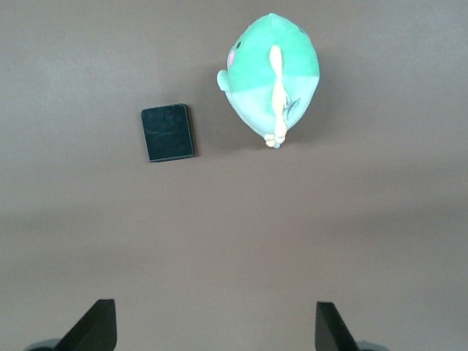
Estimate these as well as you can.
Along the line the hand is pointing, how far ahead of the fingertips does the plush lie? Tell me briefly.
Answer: Approximately 20.1 cm.
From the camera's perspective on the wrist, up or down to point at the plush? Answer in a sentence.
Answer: Shift up.
